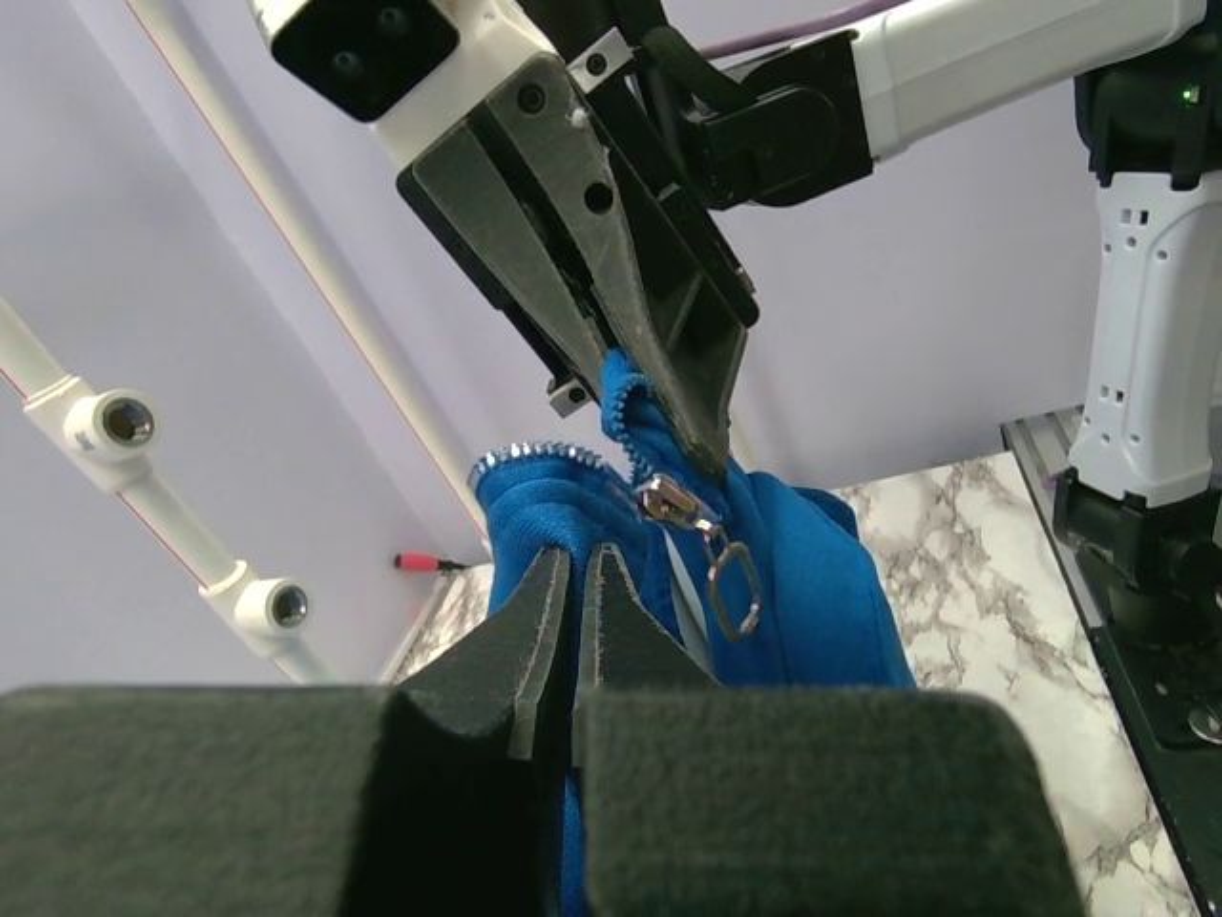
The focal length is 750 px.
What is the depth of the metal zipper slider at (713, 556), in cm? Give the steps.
Real span ≈ 4.5 cm
Edges: (659, 474), (757, 623)
Span in the image = √((757 - 659)² + (623 - 474)²) = 178 px
Distance from the camera = focal length · real span / span in the image = 750 · 4.5 / 178 = 19.0 cm
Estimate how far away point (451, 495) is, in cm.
100.8
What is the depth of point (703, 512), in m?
0.18
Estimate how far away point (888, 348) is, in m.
0.78
